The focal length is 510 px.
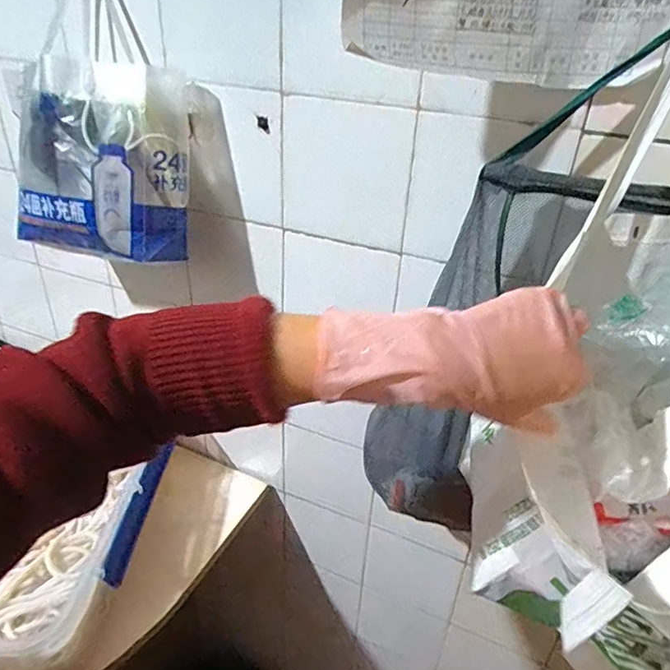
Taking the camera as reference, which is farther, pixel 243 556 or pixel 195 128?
pixel 243 556

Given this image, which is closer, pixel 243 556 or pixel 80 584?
pixel 80 584

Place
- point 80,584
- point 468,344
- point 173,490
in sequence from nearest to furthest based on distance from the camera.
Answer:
point 468,344, point 80,584, point 173,490

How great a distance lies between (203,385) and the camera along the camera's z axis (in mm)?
311

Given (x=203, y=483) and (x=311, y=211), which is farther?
(x=203, y=483)

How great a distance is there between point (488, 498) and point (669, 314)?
9.36 inches

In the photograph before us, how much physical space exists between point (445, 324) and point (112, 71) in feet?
1.570

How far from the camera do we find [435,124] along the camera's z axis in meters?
0.499

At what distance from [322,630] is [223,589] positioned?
0.258 metres

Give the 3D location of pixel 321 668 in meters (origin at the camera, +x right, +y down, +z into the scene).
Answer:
(-0.028, 0.766, 1.196)

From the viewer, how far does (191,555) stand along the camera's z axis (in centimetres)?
73.5

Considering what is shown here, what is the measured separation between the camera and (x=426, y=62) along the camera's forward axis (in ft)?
1.320

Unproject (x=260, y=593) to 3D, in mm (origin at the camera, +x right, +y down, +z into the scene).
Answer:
(-163, 568, 1145)

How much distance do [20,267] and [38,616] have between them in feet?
2.362

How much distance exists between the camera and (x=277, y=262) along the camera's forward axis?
67.2cm

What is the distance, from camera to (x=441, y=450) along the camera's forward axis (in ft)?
1.833

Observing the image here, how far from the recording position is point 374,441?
60.2cm

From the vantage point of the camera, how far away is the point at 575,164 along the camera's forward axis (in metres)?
0.461

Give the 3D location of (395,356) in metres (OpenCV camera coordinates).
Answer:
(0.036, 0.013, 0.305)

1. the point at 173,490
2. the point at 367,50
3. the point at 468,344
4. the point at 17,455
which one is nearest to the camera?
the point at 17,455

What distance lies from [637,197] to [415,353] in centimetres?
26.7

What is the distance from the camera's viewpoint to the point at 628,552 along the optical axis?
0.428 m

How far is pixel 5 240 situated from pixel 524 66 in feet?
3.182
